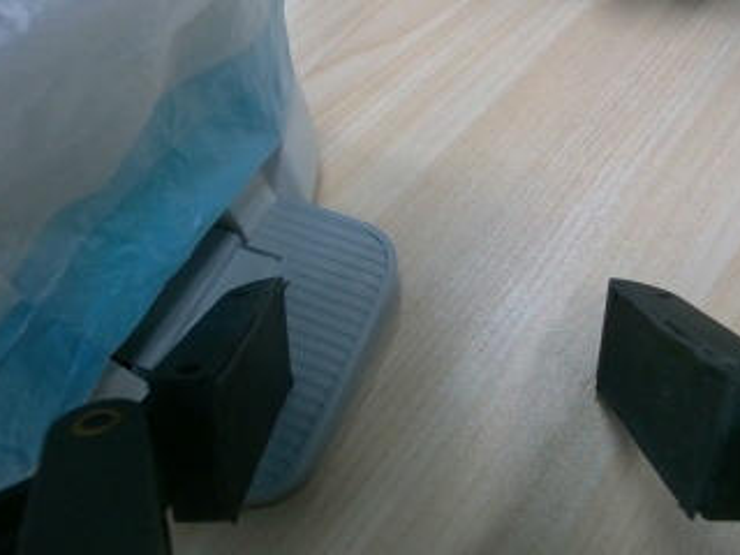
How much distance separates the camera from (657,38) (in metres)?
0.161

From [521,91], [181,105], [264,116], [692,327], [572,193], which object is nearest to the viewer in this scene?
[692,327]

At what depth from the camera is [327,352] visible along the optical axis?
117 millimetres

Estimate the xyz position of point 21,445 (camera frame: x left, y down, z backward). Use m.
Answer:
(0.047, 0.023, -0.071)

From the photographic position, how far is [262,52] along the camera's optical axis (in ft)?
0.345

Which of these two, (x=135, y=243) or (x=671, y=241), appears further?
(x=671, y=241)

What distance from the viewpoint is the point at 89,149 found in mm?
72

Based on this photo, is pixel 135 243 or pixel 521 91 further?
pixel 521 91

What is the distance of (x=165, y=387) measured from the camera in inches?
2.65

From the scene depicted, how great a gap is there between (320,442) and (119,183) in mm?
65

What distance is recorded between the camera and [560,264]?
0.124m

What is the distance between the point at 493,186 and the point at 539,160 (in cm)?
1.6

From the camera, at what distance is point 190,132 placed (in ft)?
0.321

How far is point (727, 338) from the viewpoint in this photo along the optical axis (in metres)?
0.067

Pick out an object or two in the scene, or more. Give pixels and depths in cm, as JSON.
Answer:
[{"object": "grey ribbed pedal", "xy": [320, 313], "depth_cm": 12.1}]

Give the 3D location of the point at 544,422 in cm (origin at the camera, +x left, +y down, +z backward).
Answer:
(-3.7, 3.1, -10.5)

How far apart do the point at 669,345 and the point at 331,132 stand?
12.8 cm

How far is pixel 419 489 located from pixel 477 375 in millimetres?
28
